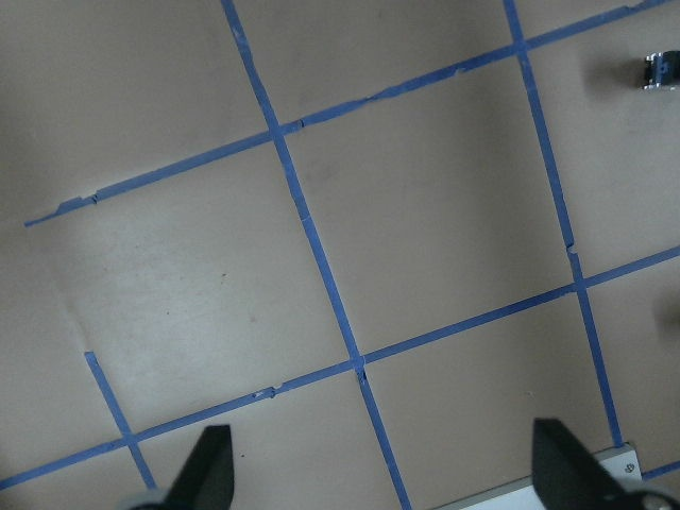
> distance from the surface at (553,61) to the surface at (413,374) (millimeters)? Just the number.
330
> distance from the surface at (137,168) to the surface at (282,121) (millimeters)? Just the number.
140
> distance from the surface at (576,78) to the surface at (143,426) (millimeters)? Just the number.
544
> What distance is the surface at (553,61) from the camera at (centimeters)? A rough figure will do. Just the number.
46
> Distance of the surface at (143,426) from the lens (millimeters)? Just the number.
506
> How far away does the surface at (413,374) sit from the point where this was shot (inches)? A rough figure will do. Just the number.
20
